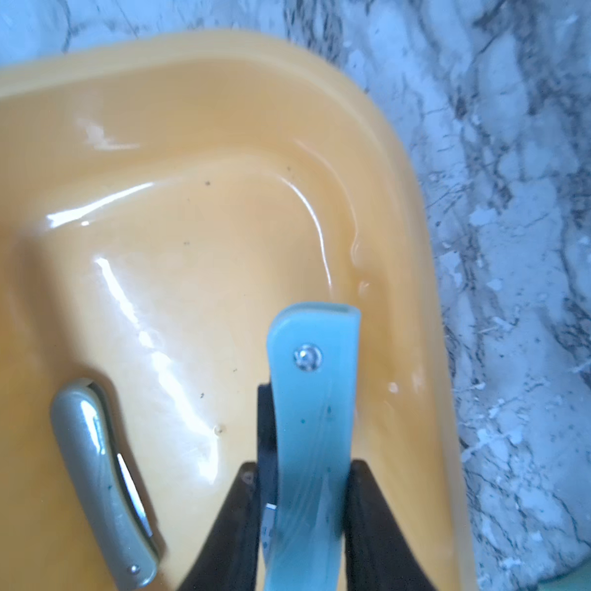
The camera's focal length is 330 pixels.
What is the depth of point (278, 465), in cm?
7.7
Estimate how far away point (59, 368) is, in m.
0.145
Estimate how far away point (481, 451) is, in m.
0.174
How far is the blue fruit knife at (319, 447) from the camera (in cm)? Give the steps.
Real size ≈ 1.7 cm
Edge pixels: (276, 445), (350, 450)
Size in pixels = √((350 − 276)² + (450 − 445)²) = 74 px
Distance = focal length × real size ÷ size in pixels = 330 × 1.7 ÷ 74 = 7.6 cm
